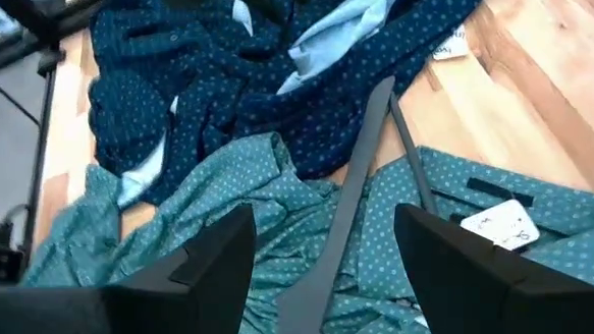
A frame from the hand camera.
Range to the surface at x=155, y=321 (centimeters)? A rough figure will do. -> Close to 4 cm.
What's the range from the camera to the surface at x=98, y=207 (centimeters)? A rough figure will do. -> I'd say 38 cm.
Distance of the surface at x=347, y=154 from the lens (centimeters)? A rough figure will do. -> Somewhere near 33 cm.
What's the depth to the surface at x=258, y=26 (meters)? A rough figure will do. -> I'd say 0.44 m.
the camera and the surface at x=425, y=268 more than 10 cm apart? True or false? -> false
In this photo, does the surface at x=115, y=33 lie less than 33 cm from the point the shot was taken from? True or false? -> false
